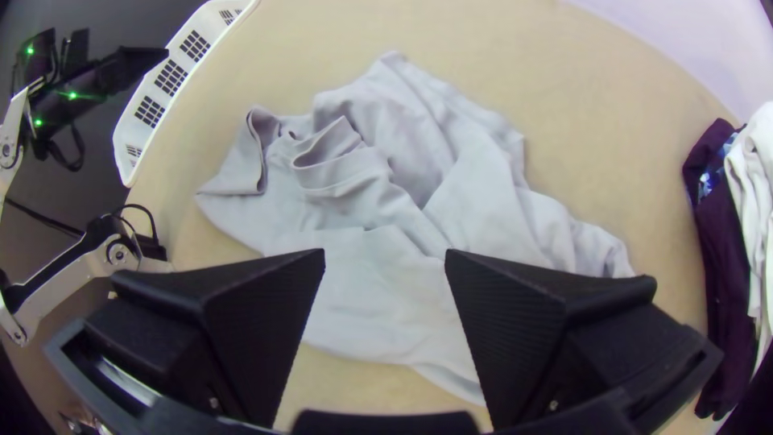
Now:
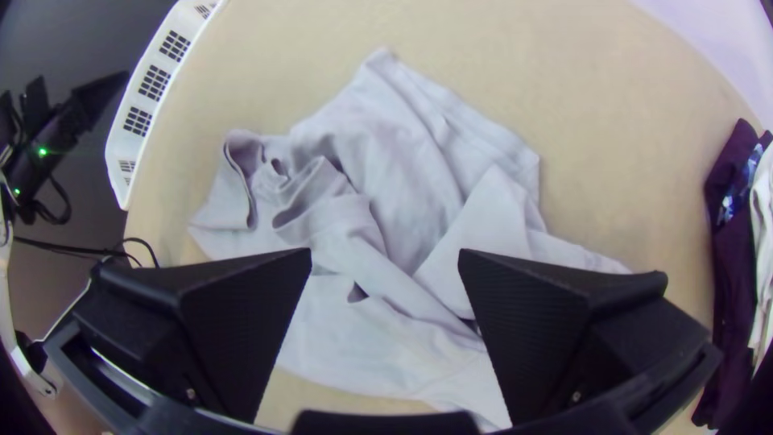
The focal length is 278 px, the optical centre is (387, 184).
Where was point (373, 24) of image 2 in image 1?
[387, 31]
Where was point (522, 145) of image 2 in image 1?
[510, 127]
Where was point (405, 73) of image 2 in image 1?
[412, 70]
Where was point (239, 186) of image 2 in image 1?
[254, 154]
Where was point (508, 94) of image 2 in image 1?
[498, 89]
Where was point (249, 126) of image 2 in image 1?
[267, 107]
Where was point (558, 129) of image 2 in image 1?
[541, 117]
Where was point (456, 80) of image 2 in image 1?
[455, 77]
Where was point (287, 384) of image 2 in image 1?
hidden
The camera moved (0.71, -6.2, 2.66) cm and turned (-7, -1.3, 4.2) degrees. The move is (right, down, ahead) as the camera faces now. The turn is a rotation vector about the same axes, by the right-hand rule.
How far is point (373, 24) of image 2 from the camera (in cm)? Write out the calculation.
Same point in image 1: (387, 31)
Lens distortion: too large to triangulate
Estimated depth ≈ 28.5 cm
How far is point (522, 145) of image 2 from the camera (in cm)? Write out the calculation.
Same point in image 1: (510, 127)
Lens distortion: too large to triangulate
Estimated depth ≈ 21.4 cm
